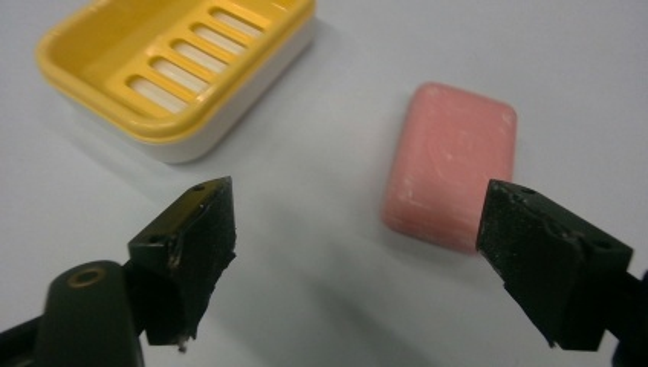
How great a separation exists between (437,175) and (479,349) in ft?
0.256

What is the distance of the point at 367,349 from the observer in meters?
0.141

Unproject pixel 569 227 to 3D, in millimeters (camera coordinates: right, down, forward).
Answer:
(51, 9, 69)

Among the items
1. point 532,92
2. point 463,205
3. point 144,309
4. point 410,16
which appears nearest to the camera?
point 144,309

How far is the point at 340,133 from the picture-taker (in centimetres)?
18.8

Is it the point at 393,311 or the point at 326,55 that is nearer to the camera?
the point at 393,311

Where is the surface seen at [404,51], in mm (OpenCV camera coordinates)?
(54, -87, 220)

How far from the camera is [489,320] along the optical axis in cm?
14.9

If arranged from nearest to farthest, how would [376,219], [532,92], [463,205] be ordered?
1. [463,205]
2. [376,219]
3. [532,92]

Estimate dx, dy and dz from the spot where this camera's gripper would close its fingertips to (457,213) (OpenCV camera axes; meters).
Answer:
(0.047, 0.006, 0.026)

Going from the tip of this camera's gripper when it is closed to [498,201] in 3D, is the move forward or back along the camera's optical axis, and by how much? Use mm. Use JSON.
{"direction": "back", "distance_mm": 25}

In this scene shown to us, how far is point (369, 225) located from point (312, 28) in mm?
120

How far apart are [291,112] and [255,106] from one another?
21 millimetres

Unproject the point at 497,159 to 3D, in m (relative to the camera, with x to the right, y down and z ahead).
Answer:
(0.079, -0.011, 0.151)

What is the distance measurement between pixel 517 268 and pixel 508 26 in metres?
0.224

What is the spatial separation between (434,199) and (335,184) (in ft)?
0.174

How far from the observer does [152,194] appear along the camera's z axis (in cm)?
16.6

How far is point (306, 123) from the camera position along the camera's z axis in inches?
7.46

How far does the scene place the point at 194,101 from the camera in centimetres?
14.6

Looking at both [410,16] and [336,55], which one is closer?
[336,55]

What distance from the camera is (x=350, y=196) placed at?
0.563ft

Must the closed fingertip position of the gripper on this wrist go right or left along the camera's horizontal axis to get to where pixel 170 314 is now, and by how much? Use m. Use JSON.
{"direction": "left", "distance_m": 0.040}

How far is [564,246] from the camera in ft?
0.218

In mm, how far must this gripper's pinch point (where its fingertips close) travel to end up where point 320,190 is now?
60

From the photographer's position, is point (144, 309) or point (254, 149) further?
point (254, 149)

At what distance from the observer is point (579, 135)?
0.199 metres

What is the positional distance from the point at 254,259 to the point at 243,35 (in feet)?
0.437
